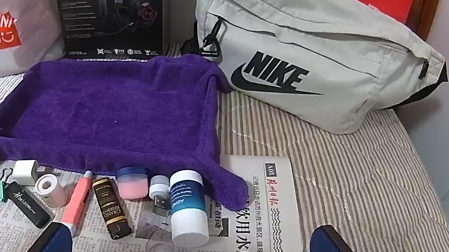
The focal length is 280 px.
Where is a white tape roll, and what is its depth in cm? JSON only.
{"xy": [47, 188], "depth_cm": 28.9}
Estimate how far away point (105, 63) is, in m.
0.452
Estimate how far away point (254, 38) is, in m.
0.382
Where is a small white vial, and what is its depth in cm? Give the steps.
Position in the image: (189, 218)
Edges: (170, 210), (205, 208)
Apparent span = √((205 - 170)² + (210 - 208)²) = 35 px
Actual span ≈ 3.4 cm
Depth = focal length × actual span / apparent span = 280 × 3.4 / 35 = 27.2 cm
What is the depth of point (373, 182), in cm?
33.1
